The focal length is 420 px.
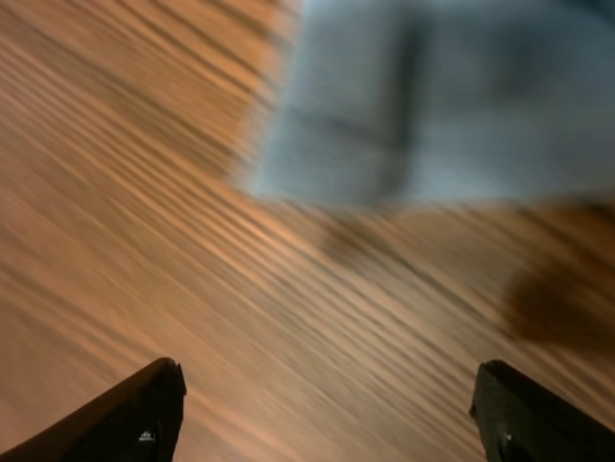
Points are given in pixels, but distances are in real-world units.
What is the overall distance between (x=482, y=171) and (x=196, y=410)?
0.143 m

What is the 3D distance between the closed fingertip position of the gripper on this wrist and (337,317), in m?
0.033

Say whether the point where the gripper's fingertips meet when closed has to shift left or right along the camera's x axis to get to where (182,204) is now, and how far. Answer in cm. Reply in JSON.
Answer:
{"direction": "left", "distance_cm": 4.6}

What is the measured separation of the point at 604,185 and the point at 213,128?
10.2cm

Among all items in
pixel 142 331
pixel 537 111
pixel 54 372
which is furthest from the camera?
pixel 54 372

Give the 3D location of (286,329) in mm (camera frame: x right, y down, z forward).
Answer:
(-7, 32, 137)

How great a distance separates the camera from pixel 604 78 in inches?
3.14

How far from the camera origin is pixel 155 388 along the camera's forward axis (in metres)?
0.083

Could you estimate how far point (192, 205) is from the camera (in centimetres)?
13.8

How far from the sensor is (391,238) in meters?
0.110

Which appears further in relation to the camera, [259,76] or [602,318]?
[259,76]

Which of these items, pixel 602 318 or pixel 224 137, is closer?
pixel 602 318

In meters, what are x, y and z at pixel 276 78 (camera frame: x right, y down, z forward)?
(-0.008, -0.041, 0.111)

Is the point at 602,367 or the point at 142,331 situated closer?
the point at 602,367

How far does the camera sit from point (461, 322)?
10.9cm

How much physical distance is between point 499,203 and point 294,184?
0.054m

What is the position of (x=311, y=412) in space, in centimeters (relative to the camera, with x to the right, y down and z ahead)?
(0.2, 6.2, 14.3)

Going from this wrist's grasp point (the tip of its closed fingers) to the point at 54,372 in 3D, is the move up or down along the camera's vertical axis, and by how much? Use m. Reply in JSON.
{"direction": "down", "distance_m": 0.035}

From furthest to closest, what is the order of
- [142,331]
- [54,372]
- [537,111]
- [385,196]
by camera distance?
[54,372] → [142,331] → [385,196] → [537,111]

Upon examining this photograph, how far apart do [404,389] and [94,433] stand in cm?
8.8

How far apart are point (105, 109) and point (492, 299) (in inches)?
5.27

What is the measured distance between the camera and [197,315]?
6.00 inches

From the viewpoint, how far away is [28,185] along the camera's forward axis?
0.566ft

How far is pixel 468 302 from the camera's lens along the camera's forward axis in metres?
0.106

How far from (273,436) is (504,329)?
3.78 inches

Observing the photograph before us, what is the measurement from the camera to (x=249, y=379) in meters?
0.151

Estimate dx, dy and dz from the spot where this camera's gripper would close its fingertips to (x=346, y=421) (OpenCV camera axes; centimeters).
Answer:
(0.9, 2.9, 4.3)
